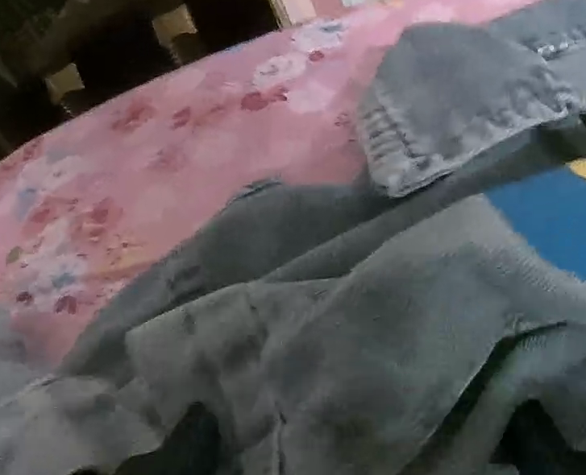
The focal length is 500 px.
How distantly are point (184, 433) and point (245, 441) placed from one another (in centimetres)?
1.7

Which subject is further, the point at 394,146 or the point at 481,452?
the point at 394,146

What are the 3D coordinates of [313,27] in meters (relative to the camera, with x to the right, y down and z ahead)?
(0.010, -0.139, 0.309)

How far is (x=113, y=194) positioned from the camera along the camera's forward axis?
26.8 cm

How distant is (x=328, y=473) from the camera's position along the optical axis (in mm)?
94

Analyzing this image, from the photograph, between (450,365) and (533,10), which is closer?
(450,365)

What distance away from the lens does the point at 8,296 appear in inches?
9.89

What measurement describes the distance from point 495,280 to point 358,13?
0.262 metres

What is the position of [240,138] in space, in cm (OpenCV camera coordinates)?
(-2.8, -5.2, 25.6)

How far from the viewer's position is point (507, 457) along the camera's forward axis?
0.311 ft

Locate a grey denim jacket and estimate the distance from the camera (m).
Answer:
(441,332), 0.095 m

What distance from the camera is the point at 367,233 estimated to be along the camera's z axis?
0.127m

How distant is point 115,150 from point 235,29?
224 millimetres

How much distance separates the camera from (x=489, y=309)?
9.4 cm

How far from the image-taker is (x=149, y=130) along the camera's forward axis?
29.7 centimetres

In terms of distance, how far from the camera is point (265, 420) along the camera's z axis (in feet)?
0.356

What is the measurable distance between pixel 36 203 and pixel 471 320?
11.57 inches

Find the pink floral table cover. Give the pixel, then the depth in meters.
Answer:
(134, 154), 0.286 meters

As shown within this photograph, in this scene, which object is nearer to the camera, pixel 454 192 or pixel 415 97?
pixel 454 192
